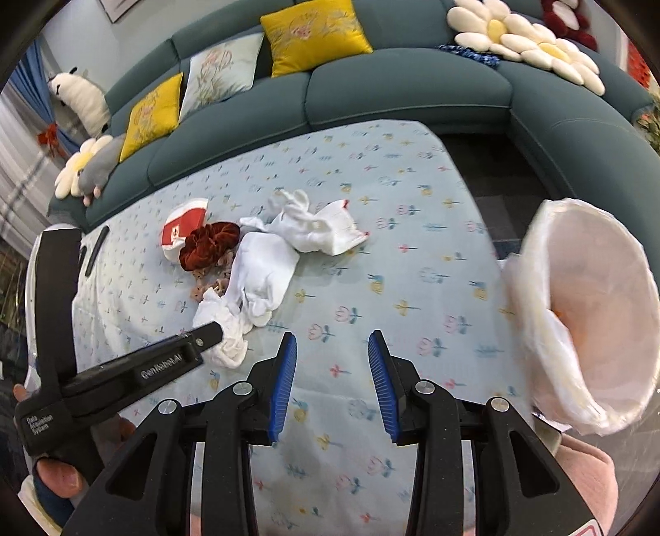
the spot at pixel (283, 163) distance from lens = 37.3 cm
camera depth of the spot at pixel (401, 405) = 7.3 cm
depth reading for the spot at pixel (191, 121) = 81.6 cm
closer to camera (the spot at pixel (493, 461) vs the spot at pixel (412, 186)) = the spot at pixel (493, 461)
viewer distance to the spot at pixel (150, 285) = 32.5 cm
